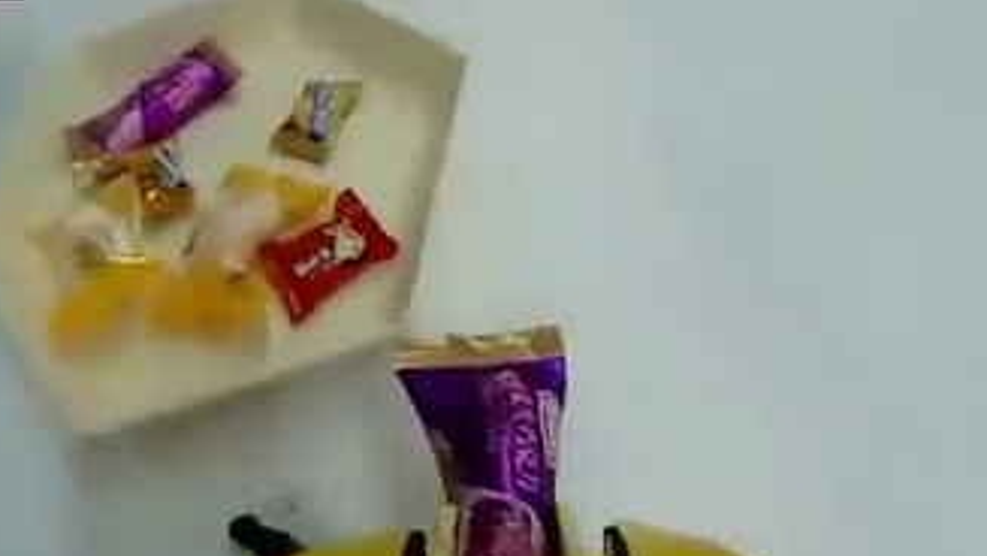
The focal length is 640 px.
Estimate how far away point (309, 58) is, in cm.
28.0
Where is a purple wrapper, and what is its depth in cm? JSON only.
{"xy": [487, 394], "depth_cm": 13.3}
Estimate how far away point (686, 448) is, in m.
0.202
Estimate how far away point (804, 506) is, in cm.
19.1
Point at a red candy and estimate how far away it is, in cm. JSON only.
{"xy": [312, 264], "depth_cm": 21.2}
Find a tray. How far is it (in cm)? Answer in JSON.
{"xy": [294, 25], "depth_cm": 28.4}
